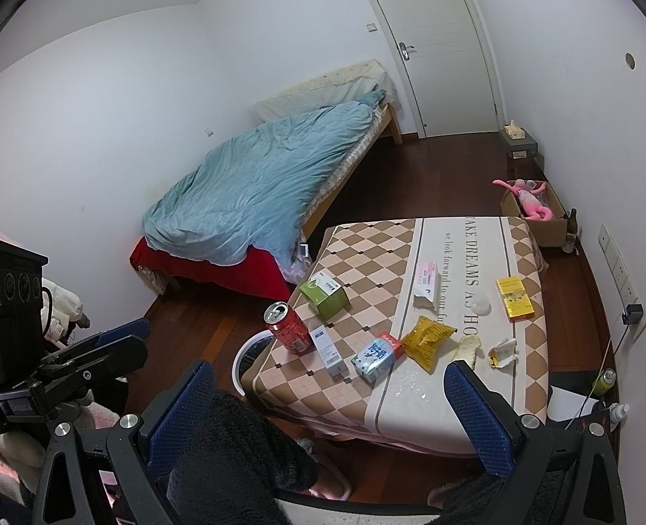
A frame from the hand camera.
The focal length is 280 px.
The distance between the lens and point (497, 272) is 516 millimeters.
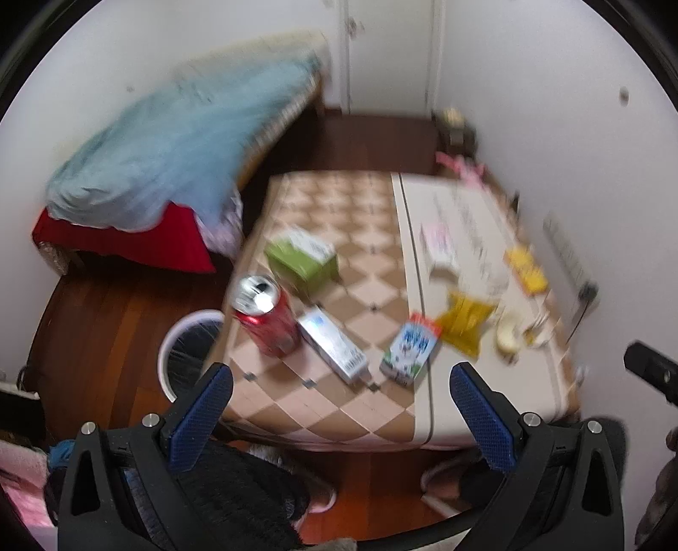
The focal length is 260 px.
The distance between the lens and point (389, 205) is 541 millimeters.
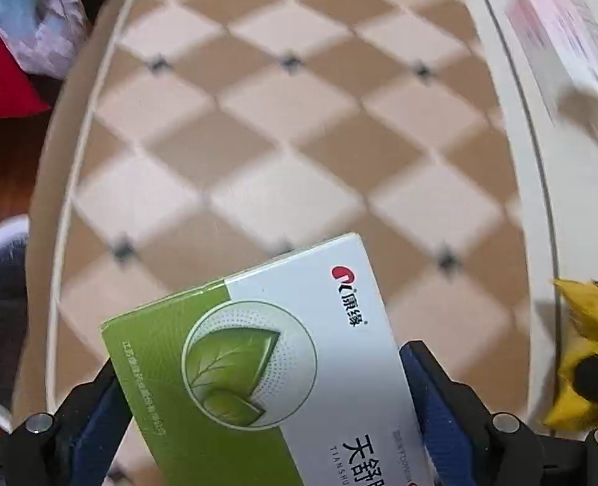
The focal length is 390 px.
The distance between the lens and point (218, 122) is 201 millimeters.
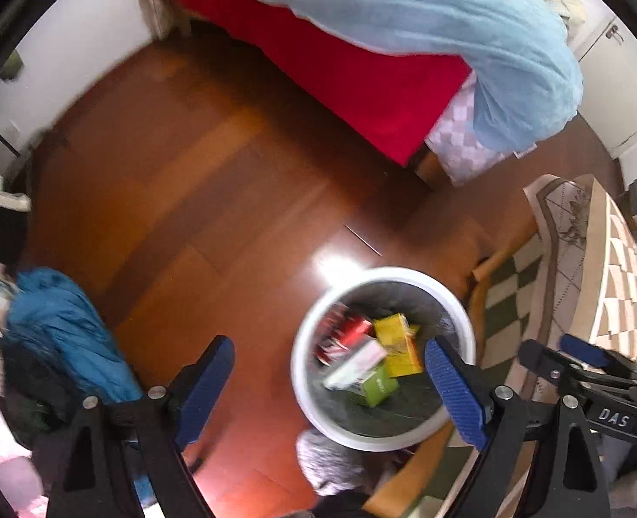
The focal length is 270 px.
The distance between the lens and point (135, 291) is 560 millimeters.
